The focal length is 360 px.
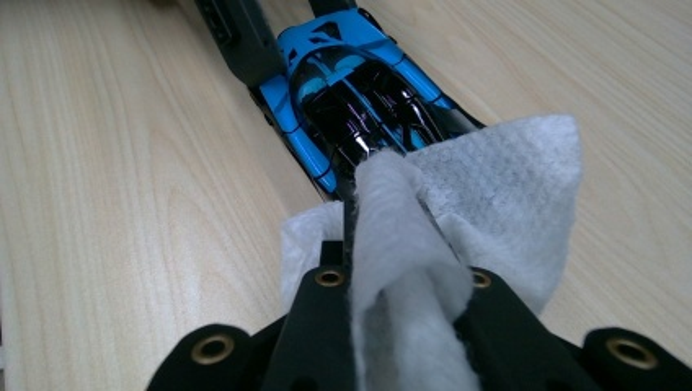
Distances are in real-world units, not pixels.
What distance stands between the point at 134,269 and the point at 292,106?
9.0 cm

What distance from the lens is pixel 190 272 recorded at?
0.448 feet

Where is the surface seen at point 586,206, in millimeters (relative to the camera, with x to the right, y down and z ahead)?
(108, 5, 158)

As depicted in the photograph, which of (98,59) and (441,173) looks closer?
(441,173)

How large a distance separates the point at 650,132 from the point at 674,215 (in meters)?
0.051

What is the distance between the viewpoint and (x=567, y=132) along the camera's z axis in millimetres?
94

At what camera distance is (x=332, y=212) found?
115 millimetres

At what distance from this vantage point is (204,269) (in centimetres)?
13.7

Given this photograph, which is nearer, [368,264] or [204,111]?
[368,264]

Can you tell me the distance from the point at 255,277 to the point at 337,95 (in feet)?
0.263

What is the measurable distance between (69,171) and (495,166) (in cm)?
17.7

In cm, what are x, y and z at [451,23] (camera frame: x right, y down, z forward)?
(6.8, -11.1, 22.9)

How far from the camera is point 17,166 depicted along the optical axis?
159 mm

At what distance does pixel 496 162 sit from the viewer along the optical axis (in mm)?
100

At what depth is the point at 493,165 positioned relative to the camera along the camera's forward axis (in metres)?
0.101

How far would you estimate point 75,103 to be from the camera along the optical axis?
0.181 m

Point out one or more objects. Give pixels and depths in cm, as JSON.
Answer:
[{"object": "crumpled white wipe", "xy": [490, 188], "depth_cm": 10.3}]

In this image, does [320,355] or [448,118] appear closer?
[320,355]
